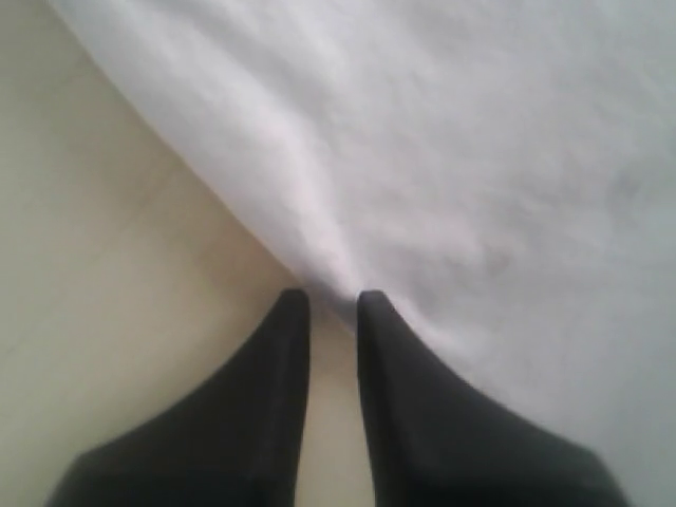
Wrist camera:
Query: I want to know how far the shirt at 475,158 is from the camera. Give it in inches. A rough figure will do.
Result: 5in
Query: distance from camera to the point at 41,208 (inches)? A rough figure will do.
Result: 4in
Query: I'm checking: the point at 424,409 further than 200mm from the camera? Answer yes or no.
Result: No
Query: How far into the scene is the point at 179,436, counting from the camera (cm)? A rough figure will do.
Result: 7cm
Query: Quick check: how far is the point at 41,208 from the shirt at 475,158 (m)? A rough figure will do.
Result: 0.10m
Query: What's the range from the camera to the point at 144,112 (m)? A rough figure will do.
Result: 0.11m
